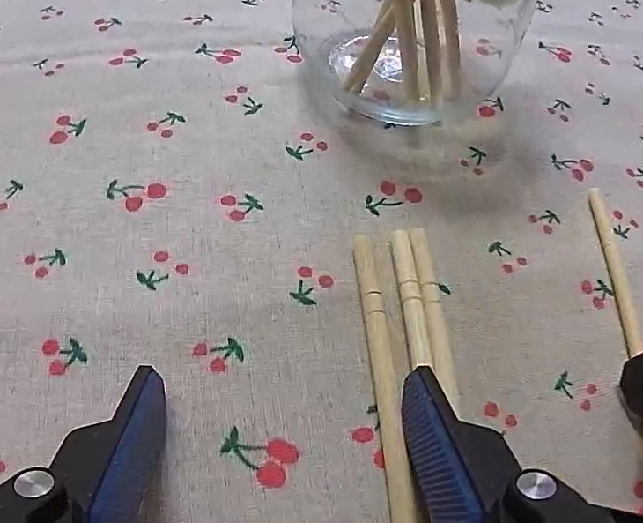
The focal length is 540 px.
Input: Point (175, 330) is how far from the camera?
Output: 136 millimetres.
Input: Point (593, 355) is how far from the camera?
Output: 146 millimetres.
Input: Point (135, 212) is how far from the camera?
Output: 156 millimetres.
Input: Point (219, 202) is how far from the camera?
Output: 162 millimetres.
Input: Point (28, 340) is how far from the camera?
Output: 128 millimetres.
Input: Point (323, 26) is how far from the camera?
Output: 172 millimetres.
